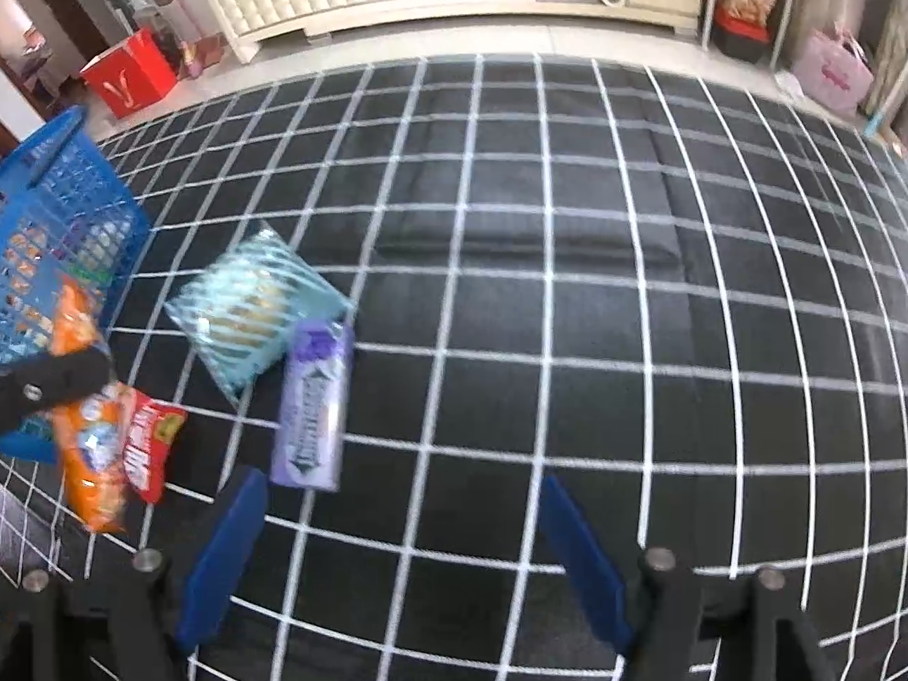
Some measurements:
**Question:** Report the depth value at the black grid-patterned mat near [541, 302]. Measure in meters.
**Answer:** 0.201 meters.

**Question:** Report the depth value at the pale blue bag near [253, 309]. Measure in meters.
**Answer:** 0.199 meters.

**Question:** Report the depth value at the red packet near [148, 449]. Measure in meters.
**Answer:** 0.208 meters.

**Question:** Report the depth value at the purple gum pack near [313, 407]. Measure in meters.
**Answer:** 0.184 meters.

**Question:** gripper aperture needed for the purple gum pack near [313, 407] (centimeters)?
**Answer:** 2.9 centimeters.

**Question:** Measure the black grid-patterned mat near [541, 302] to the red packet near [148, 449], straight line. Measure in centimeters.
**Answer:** 22.4 centimeters.

